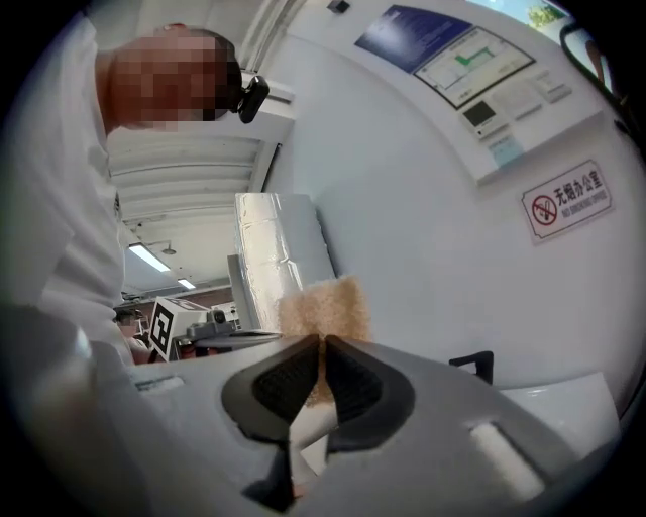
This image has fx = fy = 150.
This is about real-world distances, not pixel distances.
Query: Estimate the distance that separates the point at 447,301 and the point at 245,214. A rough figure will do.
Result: 0.76 m
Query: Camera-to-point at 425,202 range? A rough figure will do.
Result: 0.38 m
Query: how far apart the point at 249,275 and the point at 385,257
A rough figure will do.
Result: 0.48 m
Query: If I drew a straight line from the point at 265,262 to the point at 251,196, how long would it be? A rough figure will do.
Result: 0.31 m
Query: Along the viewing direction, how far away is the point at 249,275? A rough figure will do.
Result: 0.51 m
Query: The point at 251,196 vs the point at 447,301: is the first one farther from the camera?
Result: yes
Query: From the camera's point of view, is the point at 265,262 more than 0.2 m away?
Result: yes
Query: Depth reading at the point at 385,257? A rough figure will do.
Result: 0.51 m
